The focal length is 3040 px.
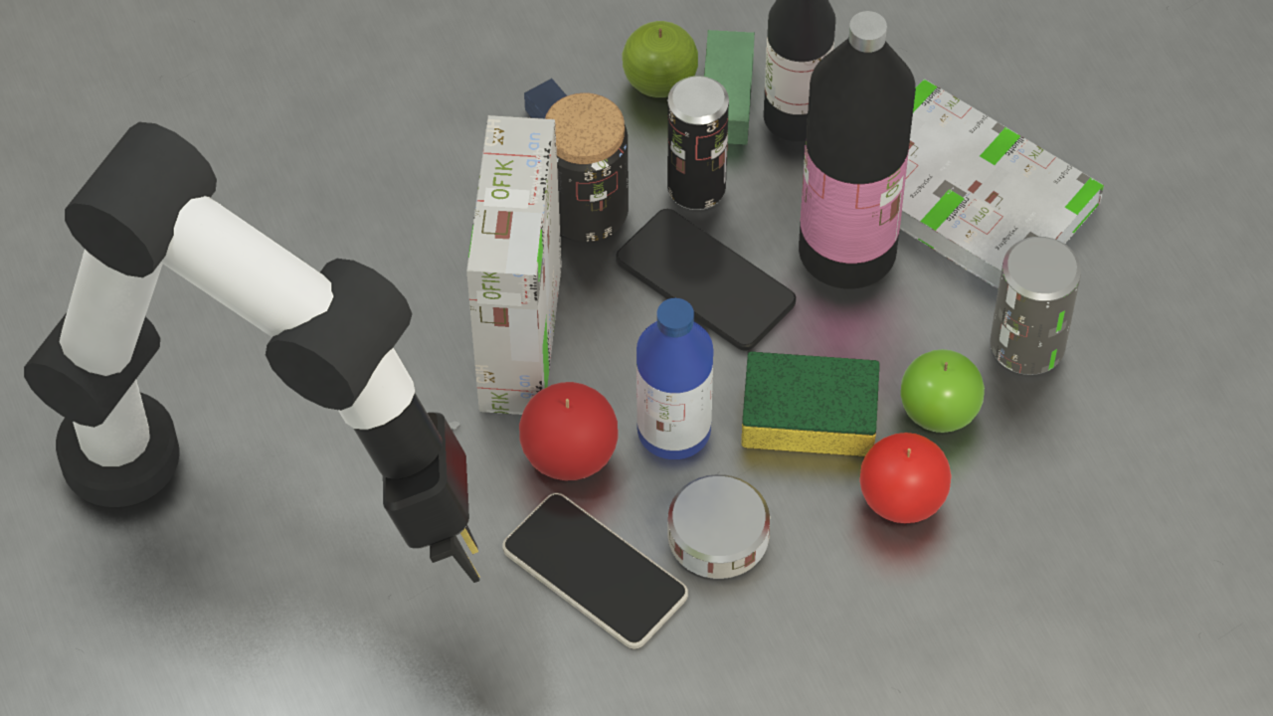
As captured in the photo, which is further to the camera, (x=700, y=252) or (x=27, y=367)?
(x=700, y=252)

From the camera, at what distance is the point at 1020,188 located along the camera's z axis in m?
2.714

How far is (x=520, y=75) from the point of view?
9.265 feet

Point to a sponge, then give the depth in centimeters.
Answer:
[810, 404], 257.5 centimeters

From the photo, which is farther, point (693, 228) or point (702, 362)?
point (693, 228)

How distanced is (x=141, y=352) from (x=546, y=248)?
1.128 ft

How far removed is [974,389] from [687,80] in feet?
1.215

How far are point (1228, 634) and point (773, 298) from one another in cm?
49.4

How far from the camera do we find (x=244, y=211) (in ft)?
8.987

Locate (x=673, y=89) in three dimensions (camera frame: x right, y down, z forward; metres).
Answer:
(0.032, -0.233, 2.644)

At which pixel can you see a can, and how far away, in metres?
(1034,304), 2.545 metres

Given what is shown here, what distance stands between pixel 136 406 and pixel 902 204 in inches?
26.83

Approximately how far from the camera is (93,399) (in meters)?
2.420

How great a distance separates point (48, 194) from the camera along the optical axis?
2.751 meters

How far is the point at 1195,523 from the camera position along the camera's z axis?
2.556 meters

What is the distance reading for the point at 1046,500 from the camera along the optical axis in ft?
8.429

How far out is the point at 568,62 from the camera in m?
2.832

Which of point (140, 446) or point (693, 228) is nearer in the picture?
point (140, 446)

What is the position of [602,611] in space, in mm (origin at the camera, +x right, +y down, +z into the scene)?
(-28, 209, 2503)
